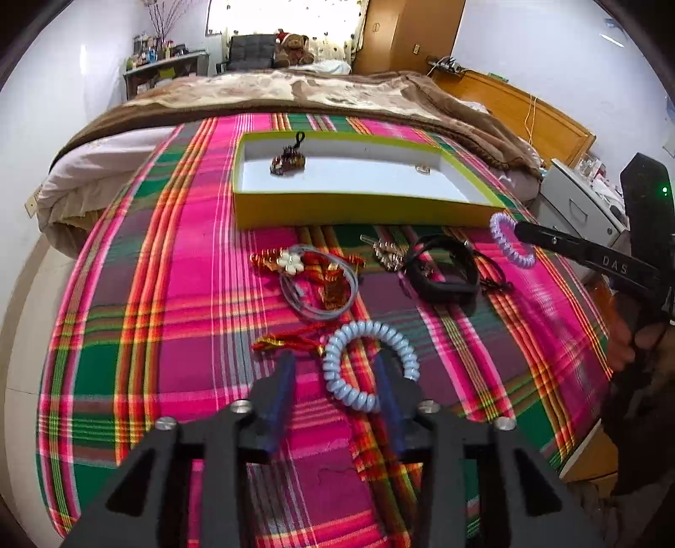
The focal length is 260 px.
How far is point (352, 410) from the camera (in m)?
0.12
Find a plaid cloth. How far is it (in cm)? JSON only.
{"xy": [165, 307], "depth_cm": 13.9}
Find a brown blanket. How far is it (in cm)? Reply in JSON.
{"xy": [409, 98], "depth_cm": 119.5}
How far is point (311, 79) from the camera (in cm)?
121.1
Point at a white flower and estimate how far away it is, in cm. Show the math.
Pixel: (289, 261)
Endpoints: (280, 252), (301, 271)
Span in the image = √((301 − 280)² + (271 − 252)²) = 28 px
Physical span ≈ 1.8 cm
Distance = focal length × physical span / span in the image = 260 × 1.8 / 28 = 16.7 cm
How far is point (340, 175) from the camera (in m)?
0.26
